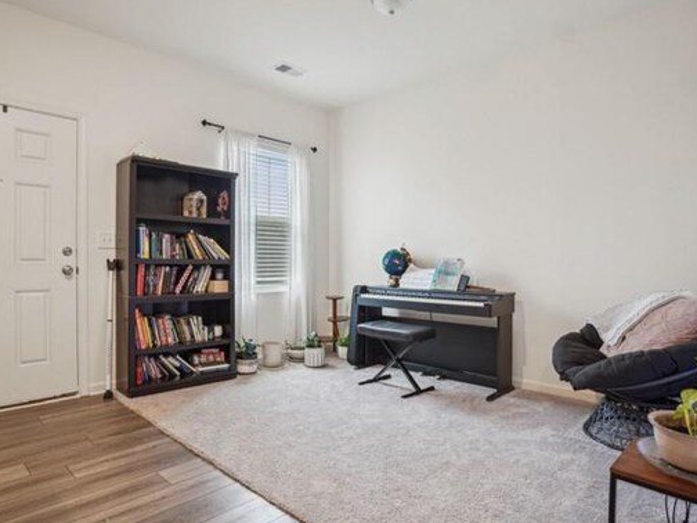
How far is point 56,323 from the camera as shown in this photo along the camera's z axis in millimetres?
3152

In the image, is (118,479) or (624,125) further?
(624,125)

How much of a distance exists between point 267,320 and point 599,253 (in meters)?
2.99

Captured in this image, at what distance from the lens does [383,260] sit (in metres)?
4.23

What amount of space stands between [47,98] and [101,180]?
0.63 metres

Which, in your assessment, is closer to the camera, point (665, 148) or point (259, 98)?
point (665, 148)

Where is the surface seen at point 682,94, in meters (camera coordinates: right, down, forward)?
(2.12, -1.06, 2.91)

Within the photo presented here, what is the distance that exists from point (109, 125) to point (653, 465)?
3.77 meters

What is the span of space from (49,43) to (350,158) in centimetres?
284

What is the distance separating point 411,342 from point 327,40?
2384 mm

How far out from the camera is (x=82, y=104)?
10.7 ft

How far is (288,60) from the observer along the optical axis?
12.5 feet

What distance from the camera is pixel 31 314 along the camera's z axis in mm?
3038

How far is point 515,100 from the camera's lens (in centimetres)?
366

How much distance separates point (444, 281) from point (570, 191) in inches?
45.8

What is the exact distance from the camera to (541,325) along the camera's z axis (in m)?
3.52

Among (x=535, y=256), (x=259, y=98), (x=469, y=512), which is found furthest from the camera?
(x=259, y=98)

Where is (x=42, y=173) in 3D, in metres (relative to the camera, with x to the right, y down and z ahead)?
(-2.14, -0.61, 3.08)

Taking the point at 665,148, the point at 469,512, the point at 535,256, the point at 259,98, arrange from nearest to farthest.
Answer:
1. the point at 469,512
2. the point at 665,148
3. the point at 535,256
4. the point at 259,98

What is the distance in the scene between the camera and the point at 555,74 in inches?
136

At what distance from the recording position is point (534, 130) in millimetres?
3560

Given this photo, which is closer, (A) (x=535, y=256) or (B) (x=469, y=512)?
(B) (x=469, y=512)

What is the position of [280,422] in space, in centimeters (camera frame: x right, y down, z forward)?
(-43, 99, 276)
